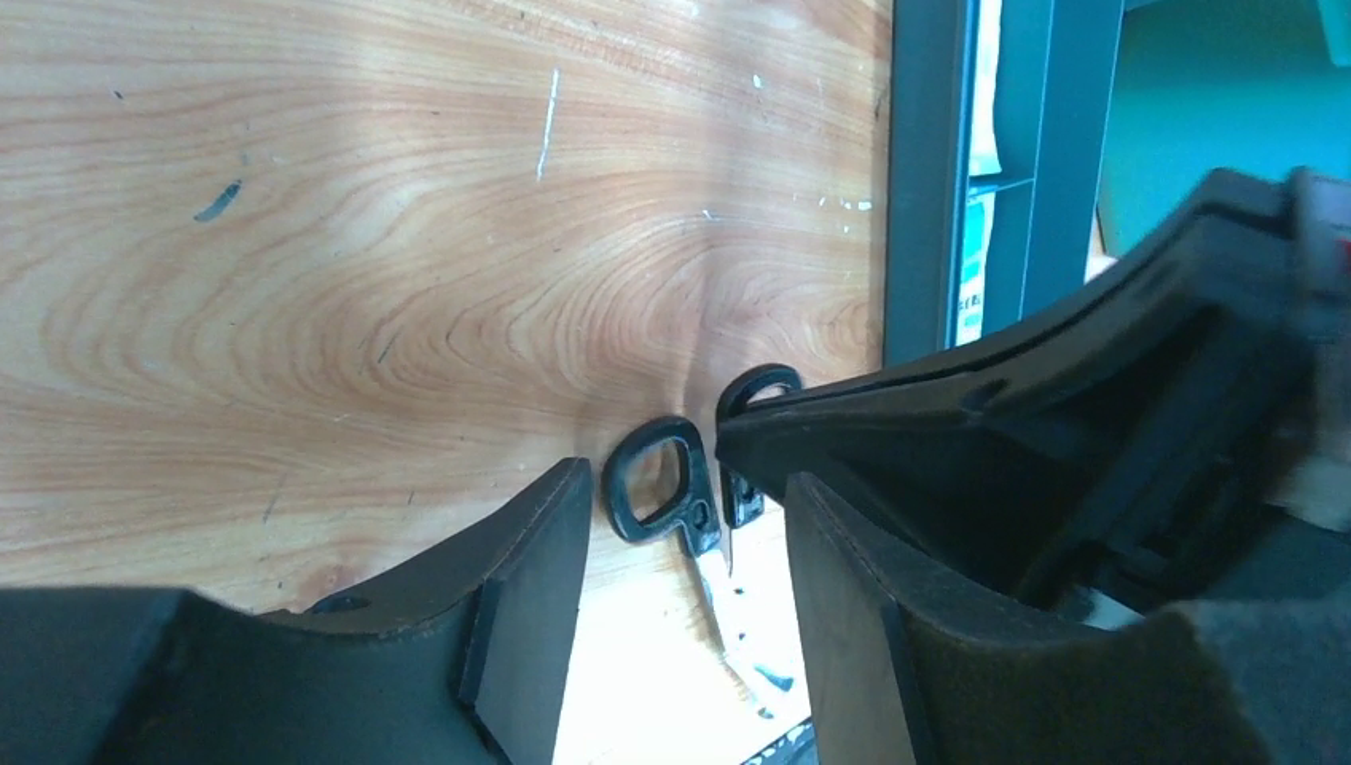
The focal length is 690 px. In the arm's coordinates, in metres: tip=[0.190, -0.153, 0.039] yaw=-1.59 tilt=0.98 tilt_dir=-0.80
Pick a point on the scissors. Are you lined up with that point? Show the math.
Scissors: pixel (687, 513)
Where the gripper would land if lowered vertically: (587, 439)
Error right in the image: about 0.031 m
Error up in the image: about -0.027 m
Image right, in the arm's axes = (cos(yaw), sin(yaw)) = (cos(-1.59), sin(-1.59)) = (-0.019, -1.000)
Image up, in the arm's axes = (-sin(yaw), cos(yaw)) = (1.000, -0.019)
Move = error right * image right + error up * image up = 0.031 * (-0.019, -1.000) + (-0.027) * (1.000, -0.019) = (-0.028, -0.030) m
New position = tip + move = (0.190, -0.153) + (-0.028, -0.030) = (0.162, -0.183) m
Length of the move = sqrt((-0.028)^2 + (-0.030)^2) = 0.041 m
Lined up (within 0.02 m)? 0.041 >= 0.02, so no
